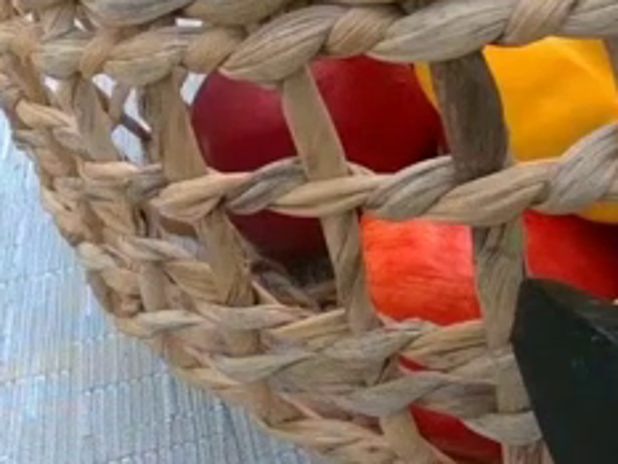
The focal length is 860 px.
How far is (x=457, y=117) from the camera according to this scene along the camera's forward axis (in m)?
0.108

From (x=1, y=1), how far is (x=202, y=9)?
0.158ft

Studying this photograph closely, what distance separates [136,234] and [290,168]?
0.133 feet

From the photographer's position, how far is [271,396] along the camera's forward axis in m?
0.164

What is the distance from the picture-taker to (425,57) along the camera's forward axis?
0.315 feet

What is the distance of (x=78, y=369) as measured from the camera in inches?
11.50

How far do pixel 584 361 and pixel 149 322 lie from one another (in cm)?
8.6

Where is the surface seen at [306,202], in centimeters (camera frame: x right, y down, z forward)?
(-0.1, -0.4, 12.1)

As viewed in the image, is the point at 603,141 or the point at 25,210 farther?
the point at 25,210

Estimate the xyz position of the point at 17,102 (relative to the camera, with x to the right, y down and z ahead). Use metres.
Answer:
(-0.054, -0.024, 0.155)

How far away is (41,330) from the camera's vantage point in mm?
310

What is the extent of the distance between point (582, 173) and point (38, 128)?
9.6 centimetres

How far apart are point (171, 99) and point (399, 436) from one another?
69 millimetres

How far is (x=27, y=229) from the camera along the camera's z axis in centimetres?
35.7

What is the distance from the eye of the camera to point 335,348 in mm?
141

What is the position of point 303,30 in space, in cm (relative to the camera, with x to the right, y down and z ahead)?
(-0.1, -2.4, 10.1)

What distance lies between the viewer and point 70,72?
0.423ft

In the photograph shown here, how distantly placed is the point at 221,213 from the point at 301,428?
51 mm

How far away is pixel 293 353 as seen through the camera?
147 mm
